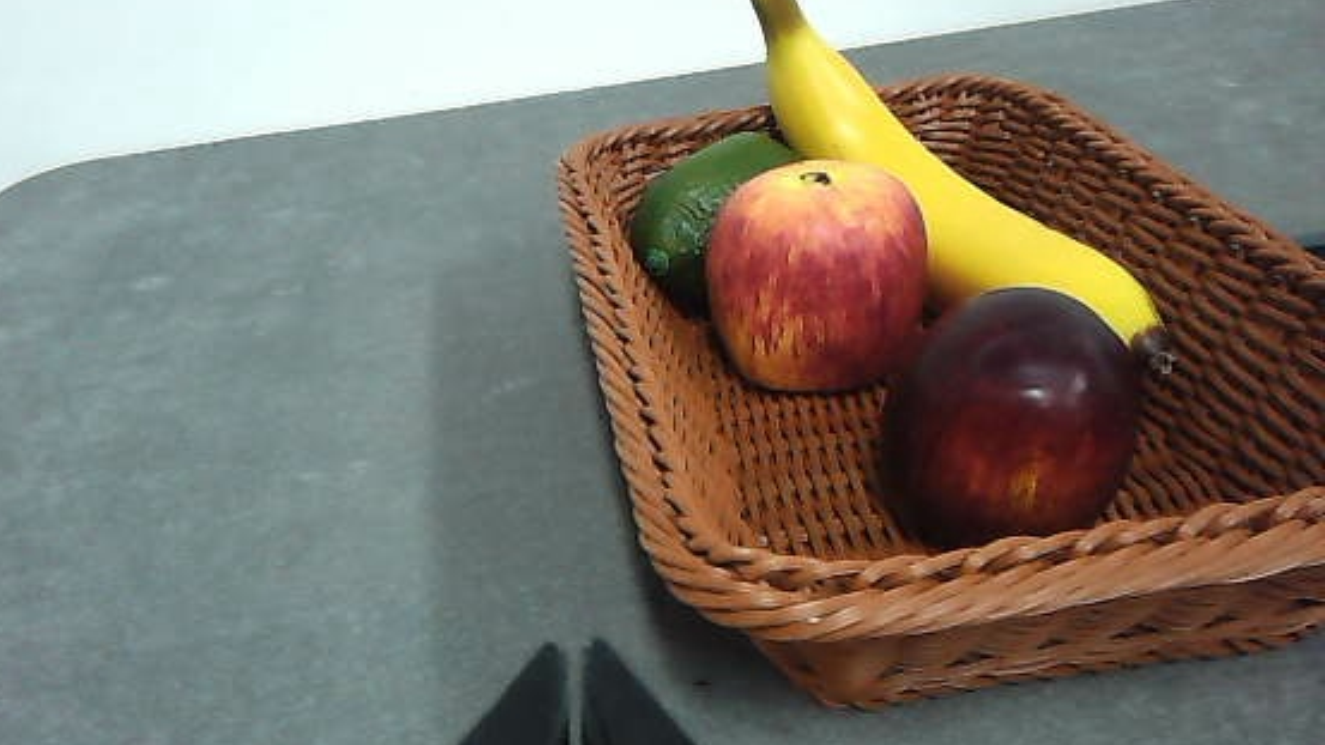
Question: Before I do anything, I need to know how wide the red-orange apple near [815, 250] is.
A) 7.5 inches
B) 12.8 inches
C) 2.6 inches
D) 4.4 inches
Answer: C)

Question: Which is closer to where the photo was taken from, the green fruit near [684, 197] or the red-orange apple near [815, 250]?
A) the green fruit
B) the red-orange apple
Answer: B)

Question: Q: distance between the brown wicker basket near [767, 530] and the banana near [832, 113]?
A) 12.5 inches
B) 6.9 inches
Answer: B)

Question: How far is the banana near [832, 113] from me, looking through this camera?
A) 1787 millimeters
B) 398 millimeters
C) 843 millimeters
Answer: B)

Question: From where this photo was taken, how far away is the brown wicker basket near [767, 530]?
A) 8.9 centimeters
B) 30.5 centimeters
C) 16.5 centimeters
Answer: B)

